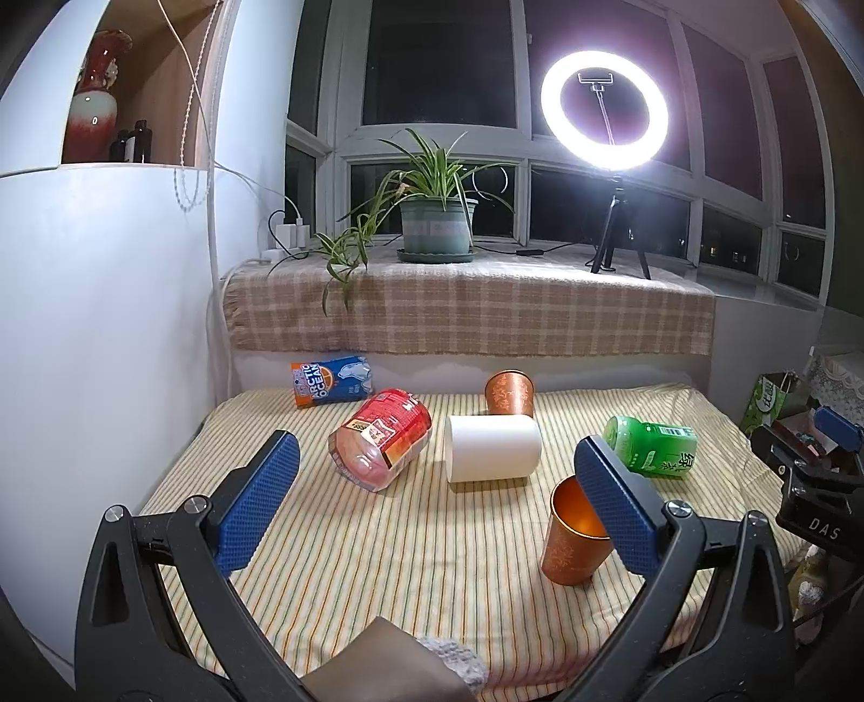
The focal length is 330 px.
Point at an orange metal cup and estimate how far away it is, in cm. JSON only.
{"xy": [508, 391], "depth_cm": 41.5}
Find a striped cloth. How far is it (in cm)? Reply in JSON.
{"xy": [430, 557], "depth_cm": 24.7}
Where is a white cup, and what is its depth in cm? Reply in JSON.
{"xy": [496, 447], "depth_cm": 31.4}
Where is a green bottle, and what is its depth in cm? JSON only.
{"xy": [652, 449], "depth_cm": 30.3}
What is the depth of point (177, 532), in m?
0.050
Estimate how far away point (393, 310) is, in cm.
50.0
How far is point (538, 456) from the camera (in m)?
0.319
